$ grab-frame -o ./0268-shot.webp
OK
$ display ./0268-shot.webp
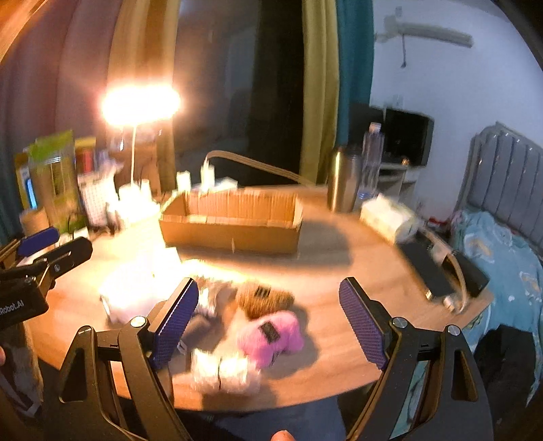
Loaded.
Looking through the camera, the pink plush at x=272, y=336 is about 7.9 inches away.
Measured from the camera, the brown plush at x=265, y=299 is 9.6 inches away.
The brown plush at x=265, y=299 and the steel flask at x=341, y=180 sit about 13.6 inches from each other.
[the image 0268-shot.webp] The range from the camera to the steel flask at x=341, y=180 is 18.5 inches.
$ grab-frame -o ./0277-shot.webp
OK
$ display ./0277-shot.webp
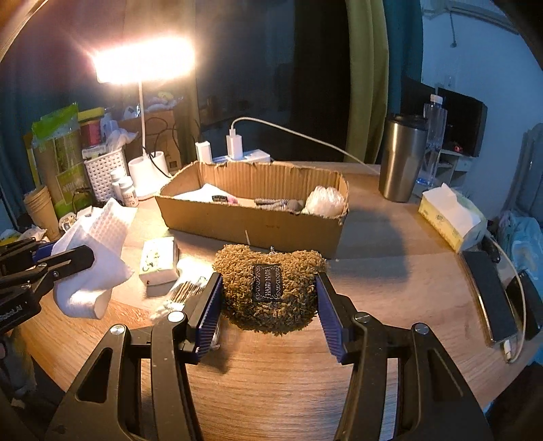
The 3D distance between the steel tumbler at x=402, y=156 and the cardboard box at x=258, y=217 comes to 11.0 inches.
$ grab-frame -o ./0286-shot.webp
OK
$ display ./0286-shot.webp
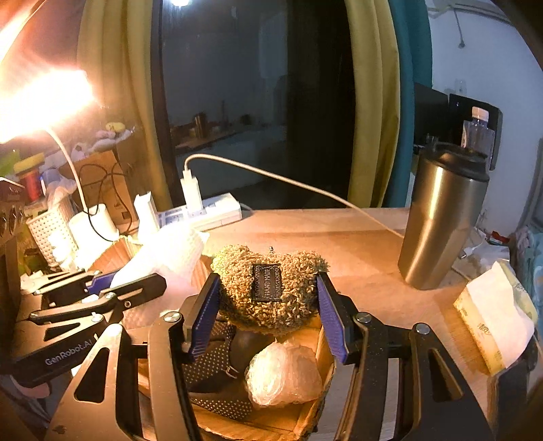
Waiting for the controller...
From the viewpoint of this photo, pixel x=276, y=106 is 26.0 inches away.
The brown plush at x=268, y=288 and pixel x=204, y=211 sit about 10.9 inches from each other.
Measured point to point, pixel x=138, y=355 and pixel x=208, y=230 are 11.7 inches apart.
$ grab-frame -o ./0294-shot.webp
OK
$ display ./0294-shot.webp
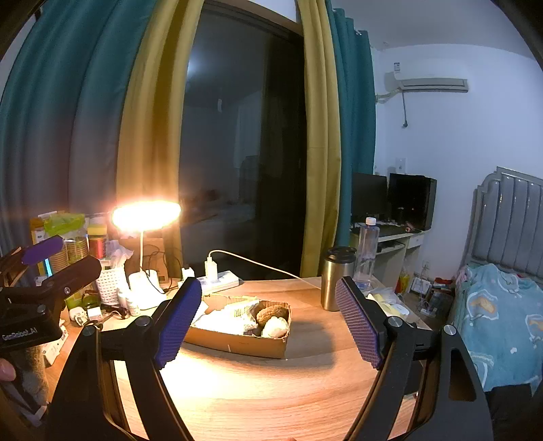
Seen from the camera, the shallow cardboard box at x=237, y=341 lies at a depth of 13.7 inches.
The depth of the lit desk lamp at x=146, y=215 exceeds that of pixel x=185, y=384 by 4.6 inches.
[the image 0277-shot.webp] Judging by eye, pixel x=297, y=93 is 31.1 inches from the camera.
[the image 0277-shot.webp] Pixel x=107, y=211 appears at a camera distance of 5.3 inches.
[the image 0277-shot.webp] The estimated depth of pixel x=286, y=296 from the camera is 4.1 inches.
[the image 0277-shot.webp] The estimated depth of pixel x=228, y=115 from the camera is 30.2 inches.
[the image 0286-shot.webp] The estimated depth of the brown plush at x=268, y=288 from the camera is 4.2 inches.
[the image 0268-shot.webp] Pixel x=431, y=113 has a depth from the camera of 51.2 inches.
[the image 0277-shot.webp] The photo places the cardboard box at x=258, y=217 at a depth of 9.2 inches.
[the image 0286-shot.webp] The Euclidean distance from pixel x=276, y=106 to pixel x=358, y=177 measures 16.0 inches.
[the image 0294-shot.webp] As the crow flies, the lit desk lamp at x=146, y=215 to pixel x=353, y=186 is 56.1 inches.
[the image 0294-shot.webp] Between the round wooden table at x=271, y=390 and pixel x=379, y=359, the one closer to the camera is pixel x=379, y=359.
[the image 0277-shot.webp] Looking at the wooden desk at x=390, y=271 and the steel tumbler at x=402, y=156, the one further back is the steel tumbler.
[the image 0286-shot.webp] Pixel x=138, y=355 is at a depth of 2.4 inches.
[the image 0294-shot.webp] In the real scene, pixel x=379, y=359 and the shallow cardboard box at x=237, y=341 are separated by 13.8 inches, point to point.
